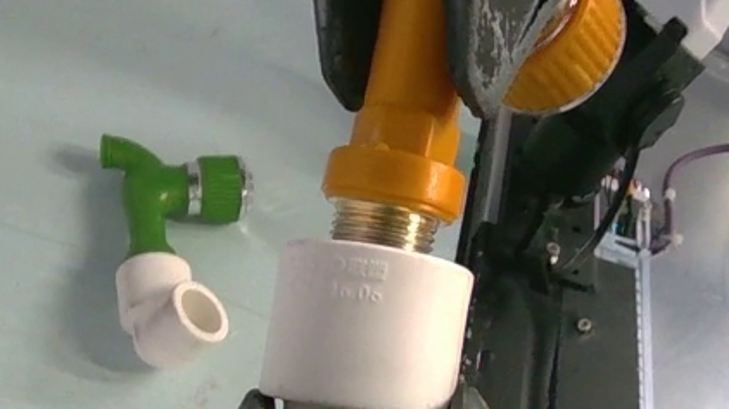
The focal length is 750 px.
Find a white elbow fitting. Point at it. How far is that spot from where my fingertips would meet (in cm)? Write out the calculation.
Where the fingertips would meet: pixel (371, 400), depth ≈ 14.9 cm
White elbow fitting: pixel (171, 311), depth ≈ 33.9 cm
Ahead = object depth - fingertip depth = 33.9 - 14.9 = 19.0 cm
Right of the fingertips ≈ -9.4 cm
Down from the fingertips ≈ -1.8 cm
Straight-line distance = √(ahead² + right² + down²) = √(19.0² + (-9.4)² + (-1.8)²) = 21.3 cm
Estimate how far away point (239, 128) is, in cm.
49.1
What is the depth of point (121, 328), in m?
0.382
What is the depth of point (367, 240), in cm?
13.3
